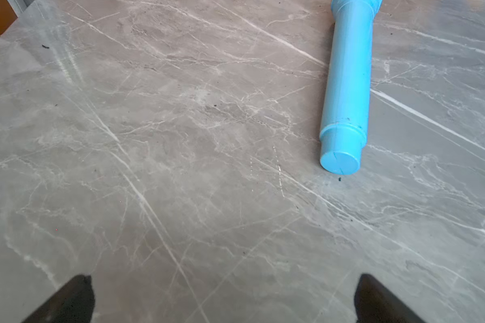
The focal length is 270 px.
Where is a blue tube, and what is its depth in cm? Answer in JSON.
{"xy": [356, 3], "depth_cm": 26.4}
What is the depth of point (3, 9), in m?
0.368
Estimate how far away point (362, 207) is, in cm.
17.7
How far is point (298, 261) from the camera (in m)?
0.159
